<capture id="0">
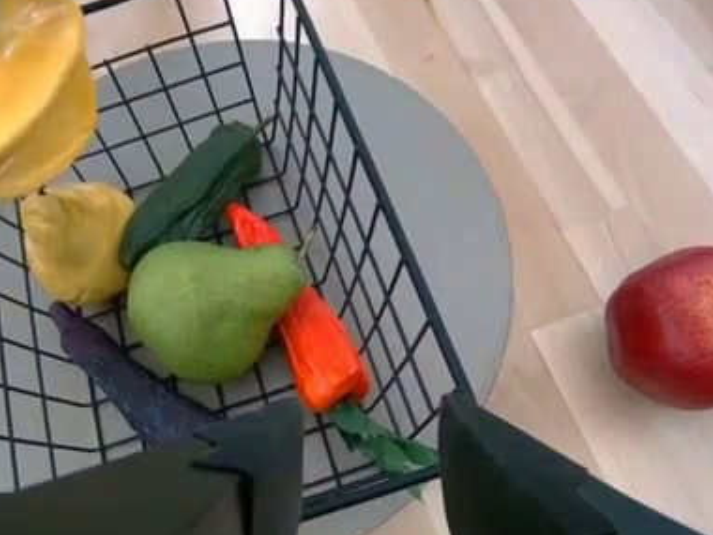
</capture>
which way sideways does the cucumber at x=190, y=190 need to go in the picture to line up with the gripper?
right

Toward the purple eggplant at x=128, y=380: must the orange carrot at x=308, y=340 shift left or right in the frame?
left

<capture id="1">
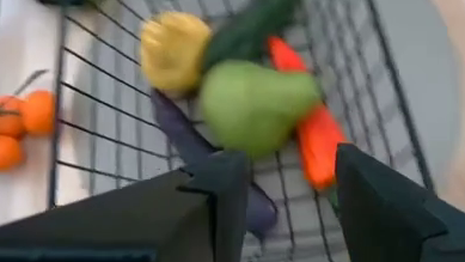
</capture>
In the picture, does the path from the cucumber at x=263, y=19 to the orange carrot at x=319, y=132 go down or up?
down

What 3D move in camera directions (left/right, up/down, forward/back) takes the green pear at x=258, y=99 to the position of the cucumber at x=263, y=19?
7mm to the right, 73mm up, 69mm forward

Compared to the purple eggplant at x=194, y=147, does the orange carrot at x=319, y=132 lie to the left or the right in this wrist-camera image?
right

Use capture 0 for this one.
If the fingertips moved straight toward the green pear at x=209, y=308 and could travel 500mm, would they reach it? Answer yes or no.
yes

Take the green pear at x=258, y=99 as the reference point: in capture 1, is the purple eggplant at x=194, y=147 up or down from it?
down

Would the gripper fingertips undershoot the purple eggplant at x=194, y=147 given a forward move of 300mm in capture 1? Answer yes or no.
no

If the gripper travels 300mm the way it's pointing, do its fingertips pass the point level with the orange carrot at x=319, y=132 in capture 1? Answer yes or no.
yes

